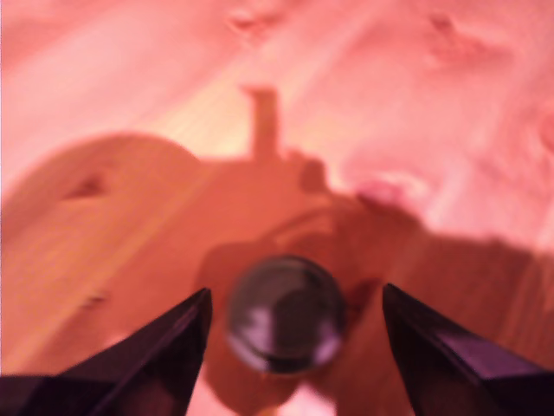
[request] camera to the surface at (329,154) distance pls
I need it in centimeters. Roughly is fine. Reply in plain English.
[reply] The range from the camera to the surface at (329,154) is 20 cm.
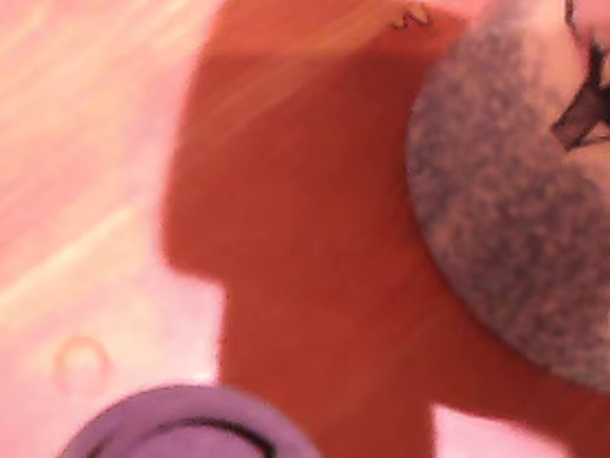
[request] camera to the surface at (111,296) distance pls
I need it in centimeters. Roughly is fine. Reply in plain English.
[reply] The range from the camera to the surface at (111,296) is 16 cm.
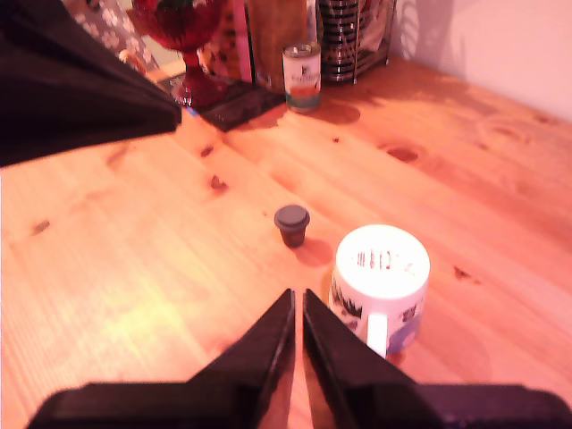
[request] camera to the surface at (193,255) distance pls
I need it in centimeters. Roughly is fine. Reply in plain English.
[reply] The range from the camera to the surface at (193,255) is 43 cm.
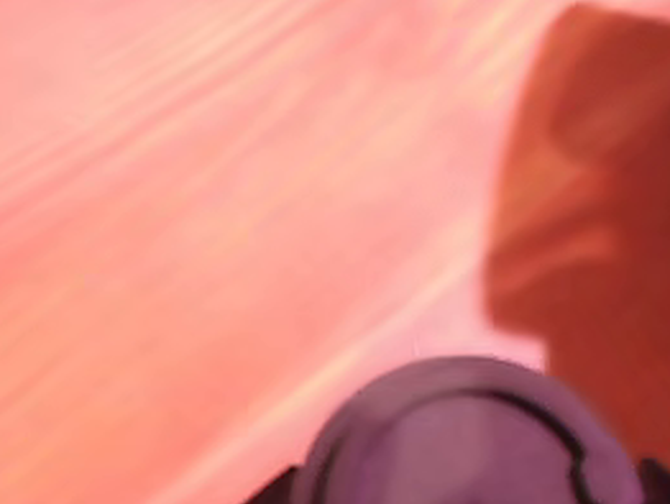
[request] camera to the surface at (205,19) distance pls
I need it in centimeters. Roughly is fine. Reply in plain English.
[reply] The range from the camera to the surface at (205,19) is 22 cm.
